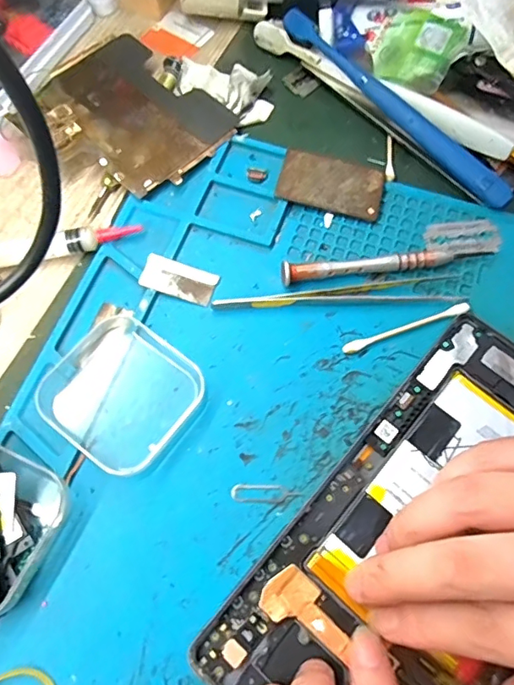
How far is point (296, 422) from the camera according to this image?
24.7cm

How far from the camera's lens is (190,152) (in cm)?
30.3

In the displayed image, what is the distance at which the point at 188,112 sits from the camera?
0.32 metres

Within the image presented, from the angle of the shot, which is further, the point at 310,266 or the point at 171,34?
the point at 171,34

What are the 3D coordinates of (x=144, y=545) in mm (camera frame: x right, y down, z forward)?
(-50, 89, 222)

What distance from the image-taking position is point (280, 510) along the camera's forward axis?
23.0 centimetres

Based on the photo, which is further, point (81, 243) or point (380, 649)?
point (81, 243)

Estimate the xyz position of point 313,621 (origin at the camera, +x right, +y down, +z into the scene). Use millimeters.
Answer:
(23, 115, 208)

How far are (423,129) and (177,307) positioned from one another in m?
0.18

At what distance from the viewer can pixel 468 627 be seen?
17.4cm

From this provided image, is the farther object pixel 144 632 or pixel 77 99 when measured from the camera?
pixel 77 99

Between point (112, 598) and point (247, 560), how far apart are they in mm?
59

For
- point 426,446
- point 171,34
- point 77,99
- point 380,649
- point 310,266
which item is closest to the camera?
point 380,649

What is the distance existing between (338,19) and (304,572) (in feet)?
1.11

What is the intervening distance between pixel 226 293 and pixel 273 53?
0.18m

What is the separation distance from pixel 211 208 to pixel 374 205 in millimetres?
94

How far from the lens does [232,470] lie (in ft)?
0.78

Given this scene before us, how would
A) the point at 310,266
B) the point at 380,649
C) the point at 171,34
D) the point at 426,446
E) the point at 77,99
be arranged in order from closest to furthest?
the point at 380,649
the point at 426,446
the point at 310,266
the point at 77,99
the point at 171,34

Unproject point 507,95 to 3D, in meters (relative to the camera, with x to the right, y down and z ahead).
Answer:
(0.160, -0.158, 0.323)

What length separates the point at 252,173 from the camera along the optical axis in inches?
12.02

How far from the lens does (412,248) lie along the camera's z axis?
287 mm

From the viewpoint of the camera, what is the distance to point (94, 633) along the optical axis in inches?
8.23

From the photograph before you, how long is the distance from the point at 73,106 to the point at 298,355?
208 mm
